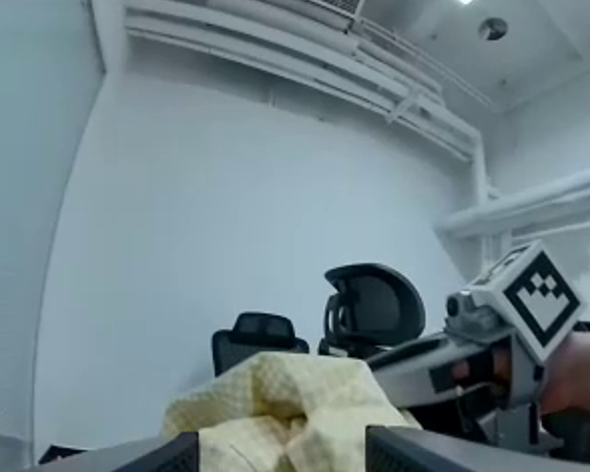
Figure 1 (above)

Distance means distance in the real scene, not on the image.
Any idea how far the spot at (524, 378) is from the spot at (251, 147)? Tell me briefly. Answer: Straight-line distance, the spot at (524, 378) to the spot at (251, 147): 216cm.
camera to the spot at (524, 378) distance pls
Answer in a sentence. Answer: The range from the camera to the spot at (524, 378) is 18cm.
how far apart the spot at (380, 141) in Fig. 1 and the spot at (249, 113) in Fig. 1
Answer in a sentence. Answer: The distance separating the spot at (380, 141) in Fig. 1 and the spot at (249, 113) in Fig. 1 is roughly 121cm.
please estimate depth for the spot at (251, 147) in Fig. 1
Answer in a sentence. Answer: The photo places the spot at (251, 147) in Fig. 1 at a depth of 215cm.
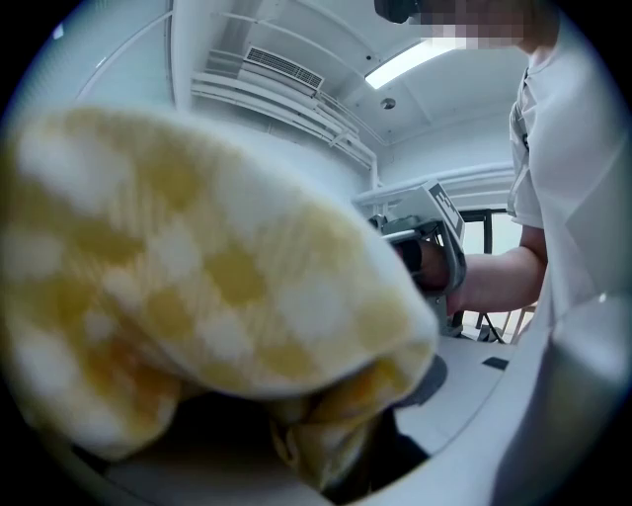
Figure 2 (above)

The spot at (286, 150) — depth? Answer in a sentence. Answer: The z-distance from the camera to the spot at (286, 150) is 191cm.
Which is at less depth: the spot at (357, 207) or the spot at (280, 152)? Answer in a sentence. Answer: Of the spot at (357, 207) and the spot at (280, 152), the one in front from the camera's view is the spot at (280, 152).
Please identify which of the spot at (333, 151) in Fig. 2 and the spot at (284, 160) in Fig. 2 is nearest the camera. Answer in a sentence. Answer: Of the spot at (333, 151) in Fig. 2 and the spot at (284, 160) in Fig. 2, the shallower in depth is the spot at (284, 160) in Fig. 2.
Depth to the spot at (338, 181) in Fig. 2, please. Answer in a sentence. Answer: From where the picture was taken, the spot at (338, 181) in Fig. 2 is about 249cm away.
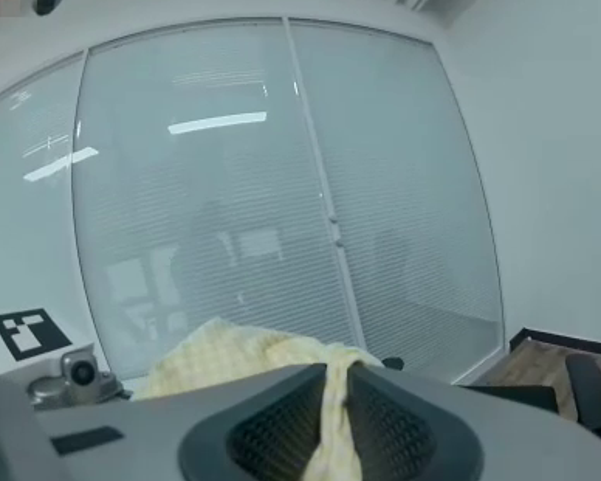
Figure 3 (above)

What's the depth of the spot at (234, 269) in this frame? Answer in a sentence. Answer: Looking through the camera, the spot at (234, 269) is about 94cm away.
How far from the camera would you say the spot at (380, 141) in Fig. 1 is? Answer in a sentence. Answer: Judging by eye, the spot at (380, 141) in Fig. 1 is 272cm from the camera.
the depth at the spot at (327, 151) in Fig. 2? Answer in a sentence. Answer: In camera coordinates, the spot at (327, 151) in Fig. 2 has a depth of 235cm.
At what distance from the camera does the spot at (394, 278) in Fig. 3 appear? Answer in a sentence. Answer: The photo places the spot at (394, 278) in Fig. 3 at a depth of 105cm.
